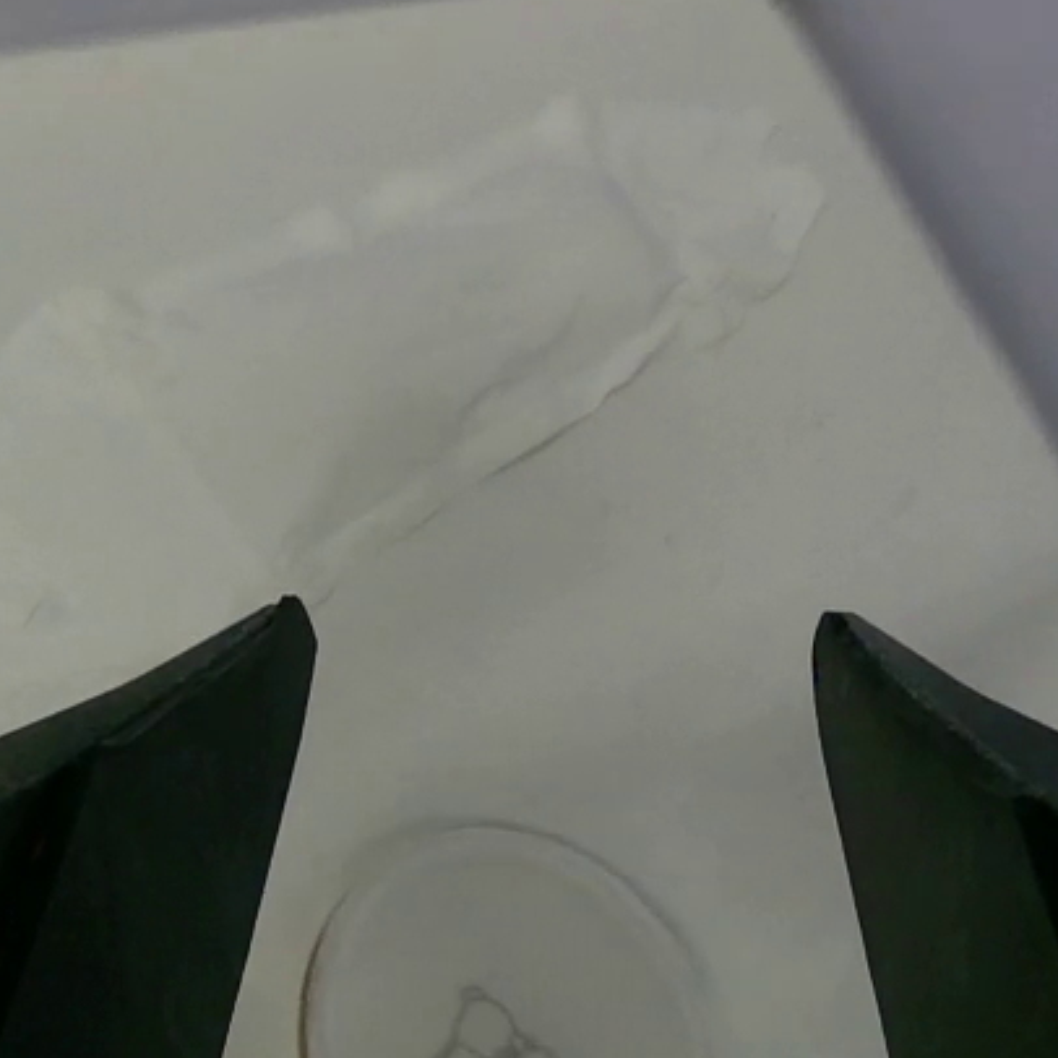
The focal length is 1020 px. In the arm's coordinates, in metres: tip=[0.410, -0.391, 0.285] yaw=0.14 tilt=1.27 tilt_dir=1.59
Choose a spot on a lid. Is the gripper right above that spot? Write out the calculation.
Lid: at (501, 996)
Going straight down, the gripper lands at: (321, 788)
Error right in the picture ≈ 0.077 m
Error up in the picture ≈ -0.073 m
Picture right, in the arm's axes = (cos(yaw), sin(yaw)) = (cos(0.14), sin(0.14)) = (0.990, 0.140)
Picture up, in the arm's axes = (-sin(yaw), cos(yaw)) = (-0.140, 0.990)
Move = error right * picture right + error up * picture up = 0.077 * (0.990, 0.140) + (-0.073) * (-0.140, 0.990) = (0.086, -0.061) m
Goal = tip + move = (0.410, -0.391) + (0.086, -0.061) = (0.496, -0.452) m
Length of the move = sqrt(0.086^2 + (-0.061)^2) = 0.105 m
Lined up (within 0.02 m)? 0.105 >= 0.02, so no
